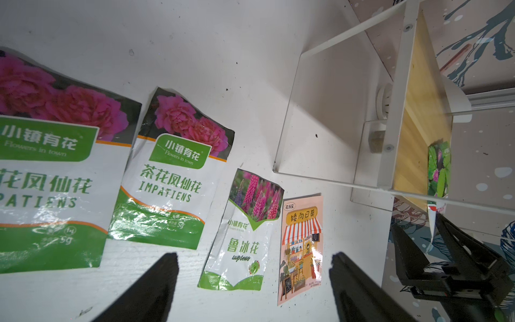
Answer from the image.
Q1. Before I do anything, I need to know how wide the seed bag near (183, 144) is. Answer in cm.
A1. Width-wise, the seed bag near (183, 144) comes in at 9.7cm.

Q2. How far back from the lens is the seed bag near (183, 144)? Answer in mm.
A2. The z-distance from the camera to the seed bag near (183, 144) is 202mm.

